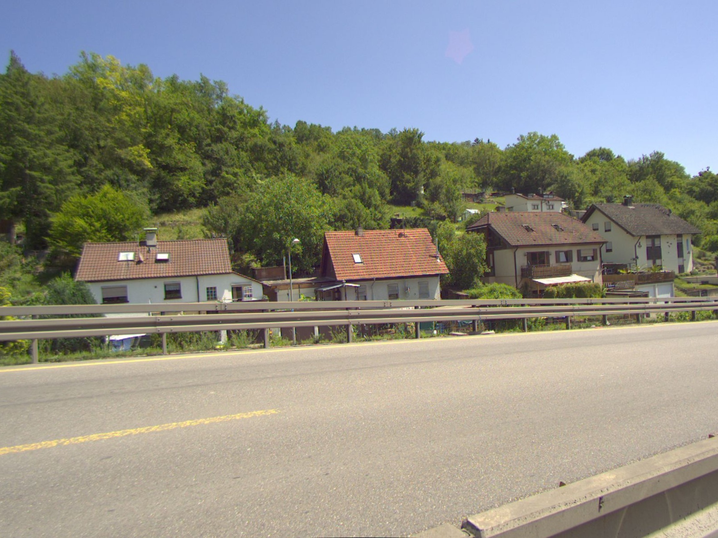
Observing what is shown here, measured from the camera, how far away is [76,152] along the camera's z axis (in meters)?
53.9

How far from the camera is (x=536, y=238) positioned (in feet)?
144

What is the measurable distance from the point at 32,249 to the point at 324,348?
46714 mm

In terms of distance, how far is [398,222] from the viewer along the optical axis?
5456 cm

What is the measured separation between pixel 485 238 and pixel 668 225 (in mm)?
34614

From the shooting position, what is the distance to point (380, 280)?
40.1m

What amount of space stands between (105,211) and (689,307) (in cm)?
4483

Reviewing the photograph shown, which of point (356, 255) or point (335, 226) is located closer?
point (356, 255)

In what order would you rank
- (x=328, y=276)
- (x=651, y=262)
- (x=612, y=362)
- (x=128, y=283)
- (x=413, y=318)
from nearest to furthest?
(x=612, y=362), (x=413, y=318), (x=128, y=283), (x=328, y=276), (x=651, y=262)

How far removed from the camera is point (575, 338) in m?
10.5

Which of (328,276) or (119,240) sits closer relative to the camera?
(119,240)

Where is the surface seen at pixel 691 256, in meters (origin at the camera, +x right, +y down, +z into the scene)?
(49.57, -1.75, 64.96)

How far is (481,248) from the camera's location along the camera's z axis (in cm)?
4304

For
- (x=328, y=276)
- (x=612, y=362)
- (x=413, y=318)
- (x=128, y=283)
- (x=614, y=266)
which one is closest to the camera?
(x=612, y=362)

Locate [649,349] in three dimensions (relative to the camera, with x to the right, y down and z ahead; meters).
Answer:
(5.92, 1.57, 8.90)

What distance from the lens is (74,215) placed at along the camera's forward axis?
3986 centimetres

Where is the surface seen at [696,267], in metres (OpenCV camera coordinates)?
(49.00, -0.24, 63.33)

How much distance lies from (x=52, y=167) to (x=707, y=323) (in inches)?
2100

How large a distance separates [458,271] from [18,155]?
147ft

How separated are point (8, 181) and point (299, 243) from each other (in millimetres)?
29640

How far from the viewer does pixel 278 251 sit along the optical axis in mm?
46103

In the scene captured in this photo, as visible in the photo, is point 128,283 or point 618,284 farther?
point 618,284

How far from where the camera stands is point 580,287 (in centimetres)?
4101
